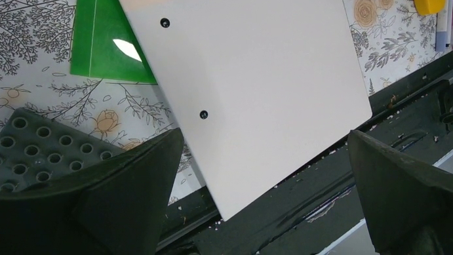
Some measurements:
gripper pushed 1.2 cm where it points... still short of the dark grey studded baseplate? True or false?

true

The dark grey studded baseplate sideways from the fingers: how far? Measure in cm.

left 17.6

